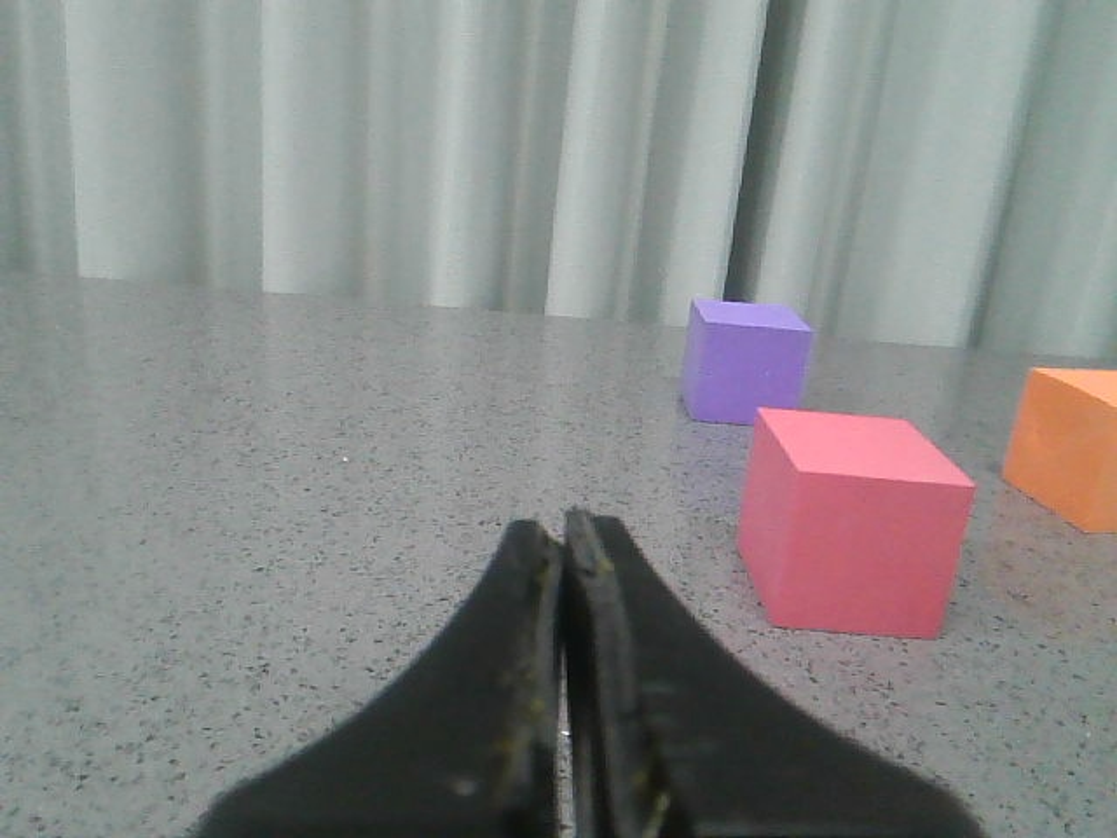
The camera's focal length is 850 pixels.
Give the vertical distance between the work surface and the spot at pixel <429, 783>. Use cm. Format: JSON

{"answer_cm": 12.5}

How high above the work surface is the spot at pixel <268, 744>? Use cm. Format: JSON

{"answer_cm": 0.0}

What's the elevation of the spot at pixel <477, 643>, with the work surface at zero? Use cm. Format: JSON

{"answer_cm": 11.8}

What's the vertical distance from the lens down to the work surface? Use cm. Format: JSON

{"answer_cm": 17.0}

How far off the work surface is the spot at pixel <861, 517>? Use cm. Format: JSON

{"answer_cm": 4.5}

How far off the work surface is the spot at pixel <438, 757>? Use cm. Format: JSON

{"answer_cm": 12.4}

